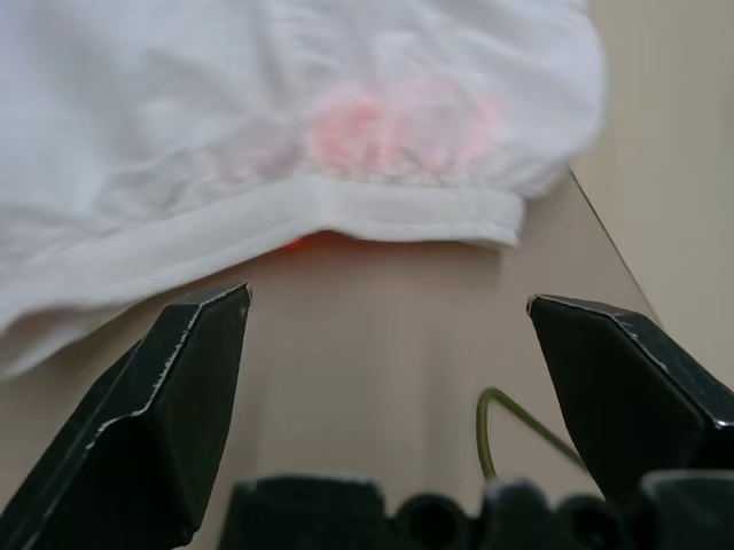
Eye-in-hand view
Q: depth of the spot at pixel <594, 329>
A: Maybe 3.0 in.
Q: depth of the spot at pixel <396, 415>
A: Maybe 7.1 in.
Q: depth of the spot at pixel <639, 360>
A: Maybe 2.6 in.
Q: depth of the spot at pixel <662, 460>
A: Maybe 2.4 in.
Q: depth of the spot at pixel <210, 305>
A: Maybe 3.1 in.
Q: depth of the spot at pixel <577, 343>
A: Maybe 3.2 in.
